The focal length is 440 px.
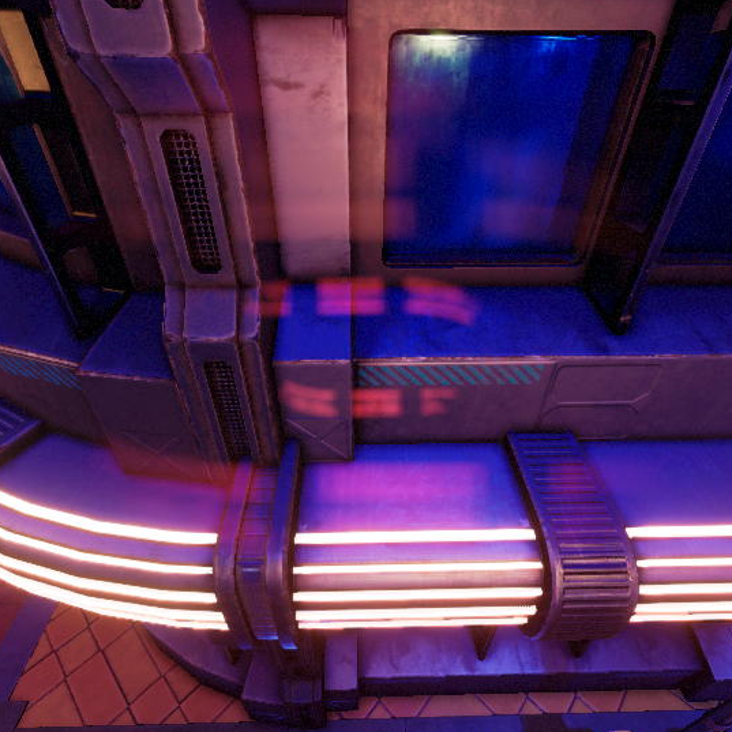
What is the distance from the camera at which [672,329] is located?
2.46 meters

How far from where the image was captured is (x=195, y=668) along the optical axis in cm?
531

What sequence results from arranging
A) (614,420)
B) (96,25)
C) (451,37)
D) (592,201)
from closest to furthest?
1. (96,25)
2. (451,37)
3. (592,201)
4. (614,420)

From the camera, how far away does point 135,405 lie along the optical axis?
2.16 meters

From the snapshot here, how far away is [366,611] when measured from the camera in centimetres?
222

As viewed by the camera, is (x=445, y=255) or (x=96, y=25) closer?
(x=96, y=25)

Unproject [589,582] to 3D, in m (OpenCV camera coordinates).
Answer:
(1.05, 1.01, 2.07)

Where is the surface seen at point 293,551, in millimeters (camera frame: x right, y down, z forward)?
(-356, 905, 2158)

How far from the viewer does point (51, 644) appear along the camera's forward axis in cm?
606

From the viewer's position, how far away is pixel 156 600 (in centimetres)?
219

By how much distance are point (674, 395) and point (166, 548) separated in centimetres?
288

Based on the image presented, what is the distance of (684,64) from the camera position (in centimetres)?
192

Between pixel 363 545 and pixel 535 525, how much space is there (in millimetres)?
891

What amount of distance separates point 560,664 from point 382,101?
625 cm

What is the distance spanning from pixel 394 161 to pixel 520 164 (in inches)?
27.4

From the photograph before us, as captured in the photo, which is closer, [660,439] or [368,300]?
[368,300]

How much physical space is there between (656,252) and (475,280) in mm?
913

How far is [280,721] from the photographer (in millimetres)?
5307

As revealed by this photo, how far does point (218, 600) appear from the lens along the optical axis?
1974 mm

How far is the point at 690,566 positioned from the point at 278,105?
295 cm

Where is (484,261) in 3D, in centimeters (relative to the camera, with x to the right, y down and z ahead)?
(72, -64, 264)

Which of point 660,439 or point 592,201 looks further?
point 660,439

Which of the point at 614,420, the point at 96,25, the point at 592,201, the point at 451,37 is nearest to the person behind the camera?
the point at 96,25
